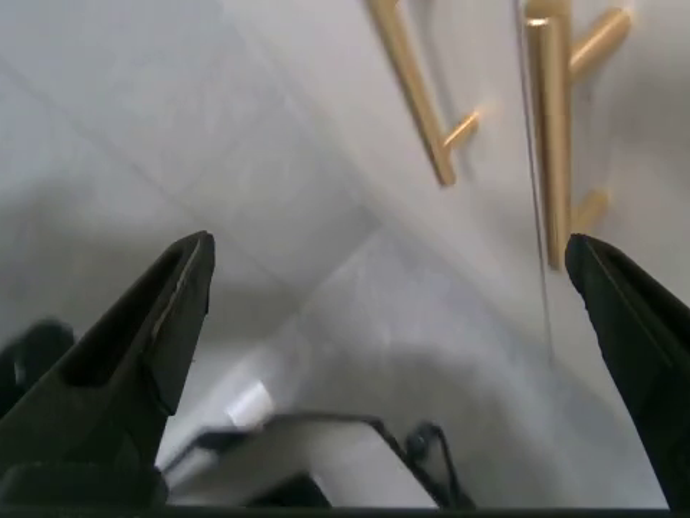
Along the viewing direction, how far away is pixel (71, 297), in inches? ~27.5 in
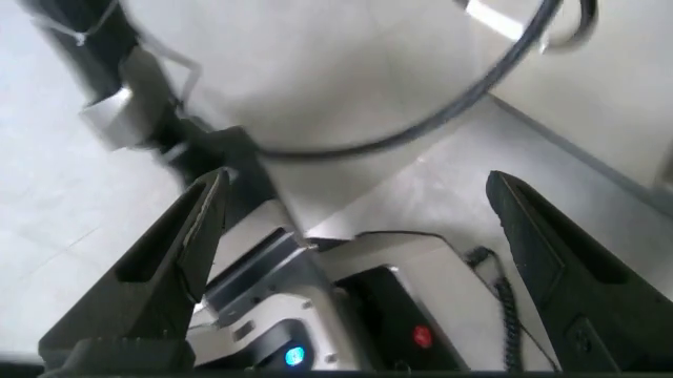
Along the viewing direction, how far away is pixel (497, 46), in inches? ~27.2 in
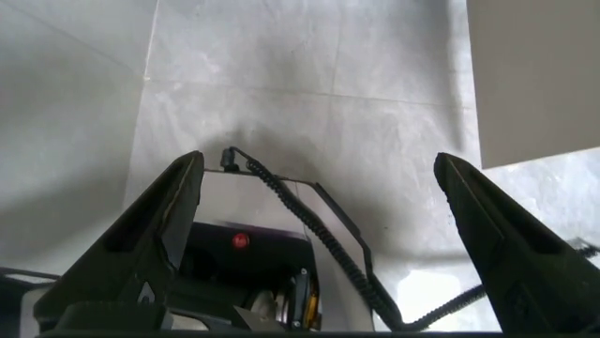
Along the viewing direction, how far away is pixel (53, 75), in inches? ~27.1 in
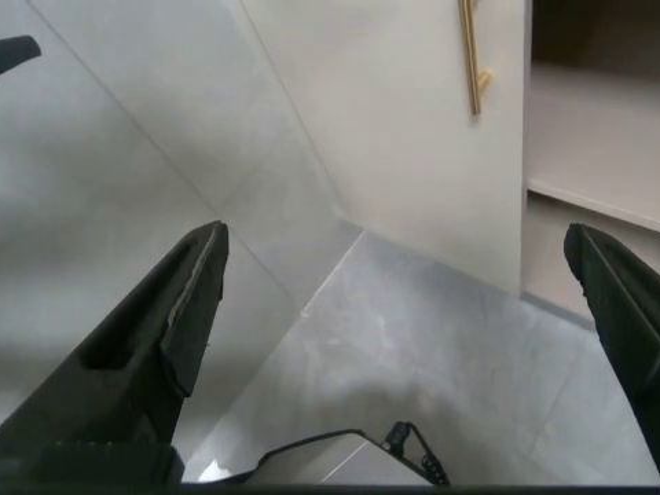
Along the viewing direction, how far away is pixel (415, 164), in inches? ~24.7 in
